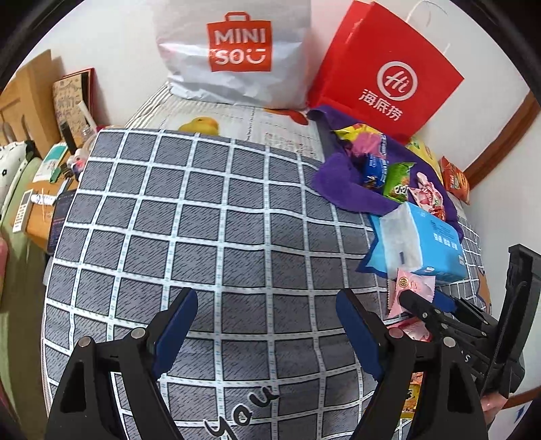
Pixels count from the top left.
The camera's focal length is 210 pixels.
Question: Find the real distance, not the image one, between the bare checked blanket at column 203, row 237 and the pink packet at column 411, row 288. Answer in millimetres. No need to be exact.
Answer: around 211 millimetres

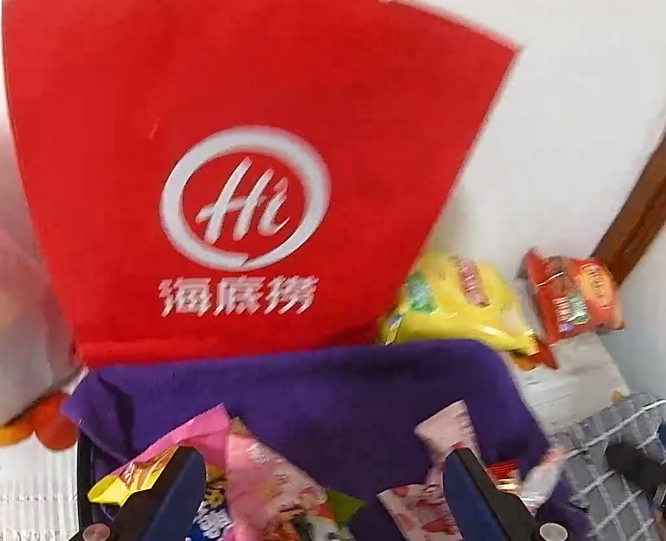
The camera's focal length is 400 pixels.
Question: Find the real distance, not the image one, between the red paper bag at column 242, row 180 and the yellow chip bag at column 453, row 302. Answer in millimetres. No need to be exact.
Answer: around 240 millimetres

